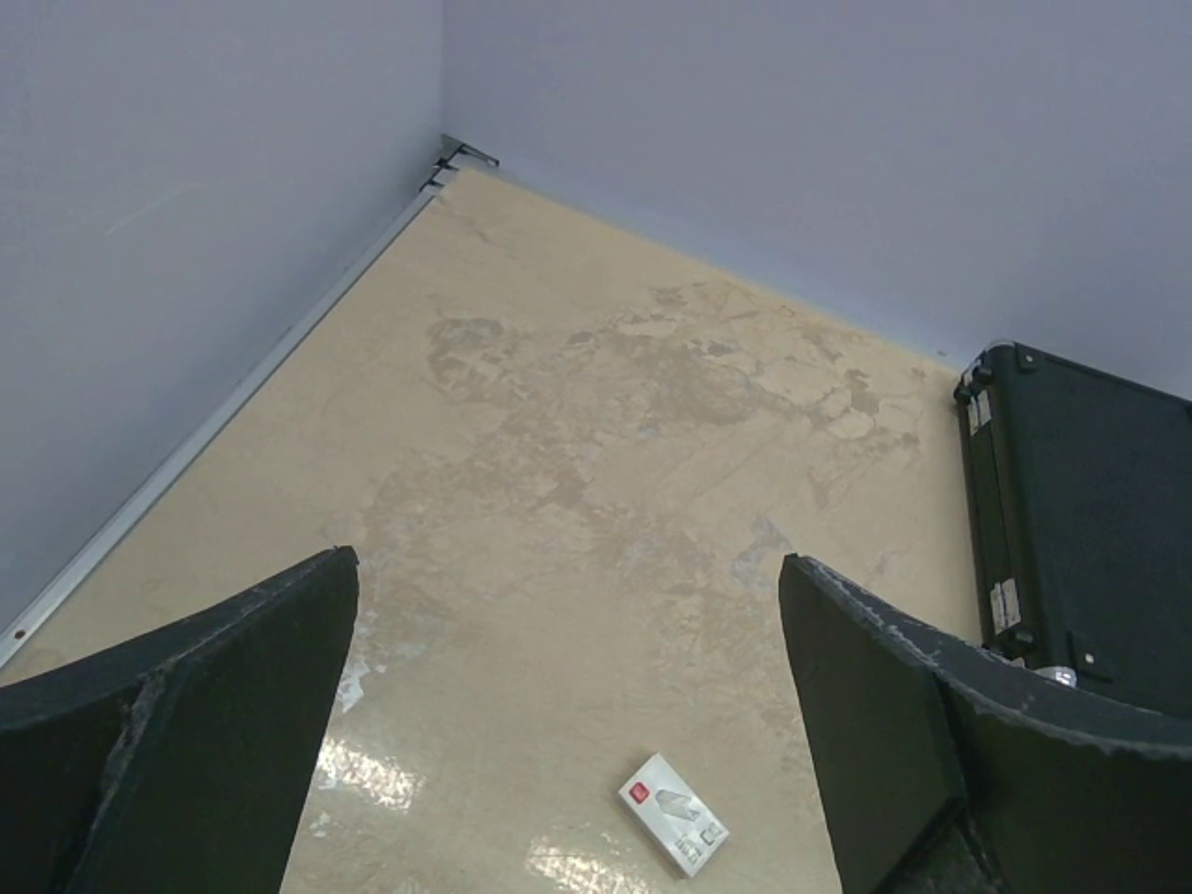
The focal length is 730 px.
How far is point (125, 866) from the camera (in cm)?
7.6
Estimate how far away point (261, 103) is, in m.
0.438
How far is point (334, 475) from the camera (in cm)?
45.2
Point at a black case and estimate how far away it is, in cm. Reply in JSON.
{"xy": [1077, 455], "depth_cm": 51.7}
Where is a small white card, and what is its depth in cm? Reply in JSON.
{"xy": [656, 792], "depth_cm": 37.0}
